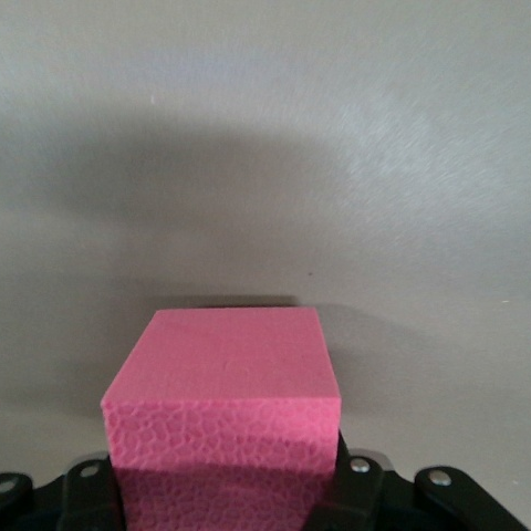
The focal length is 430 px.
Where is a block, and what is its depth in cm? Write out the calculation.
Pixel: (221, 404)
Edges: (105, 419), (339, 419)
Size in the image = 339 - 105 = 234 px
Actual size ≈ 5.8 cm
Depth = focal length · actual size / size in the image = 430 · 5.8 / 234 = 10.7 cm
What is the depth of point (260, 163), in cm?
16.1
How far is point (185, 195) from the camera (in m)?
0.17
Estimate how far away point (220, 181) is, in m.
0.16
